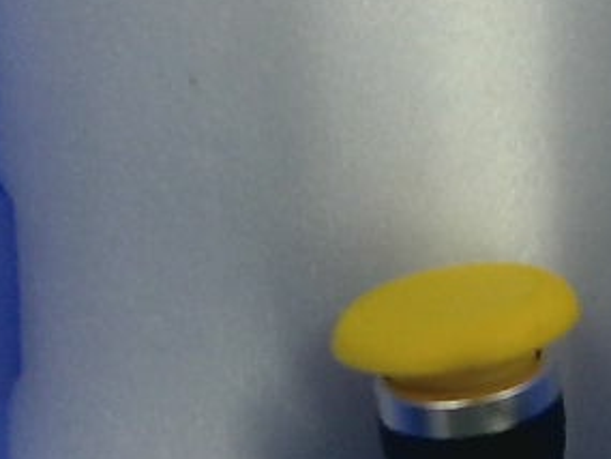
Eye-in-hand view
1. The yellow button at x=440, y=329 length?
The actual length of the yellow button at x=440, y=329 is close to 42 mm.
